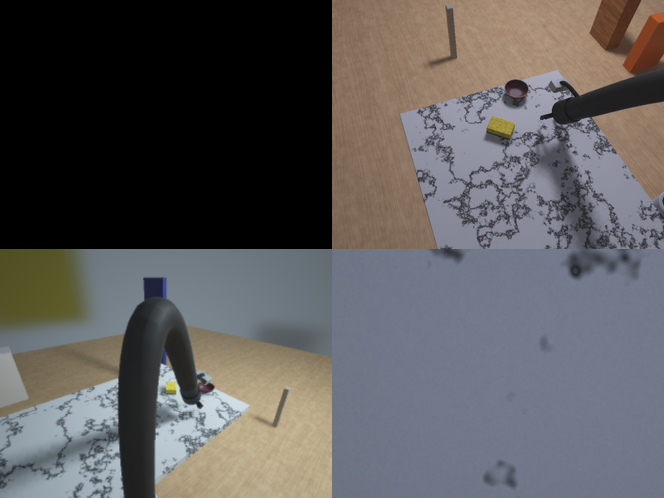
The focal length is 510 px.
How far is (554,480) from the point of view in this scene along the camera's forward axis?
0.463 ft

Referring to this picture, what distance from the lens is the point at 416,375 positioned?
6.27 inches

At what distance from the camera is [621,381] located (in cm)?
13.8

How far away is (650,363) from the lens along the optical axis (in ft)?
0.448

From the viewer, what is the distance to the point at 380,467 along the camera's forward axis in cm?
15.9

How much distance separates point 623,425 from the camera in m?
0.137

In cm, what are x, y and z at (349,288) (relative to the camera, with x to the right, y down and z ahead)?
(-4.8, -2.8, 17.1)

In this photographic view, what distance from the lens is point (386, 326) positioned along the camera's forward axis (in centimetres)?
16.5

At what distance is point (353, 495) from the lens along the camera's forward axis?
6.35 inches

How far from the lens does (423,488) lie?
0.154m
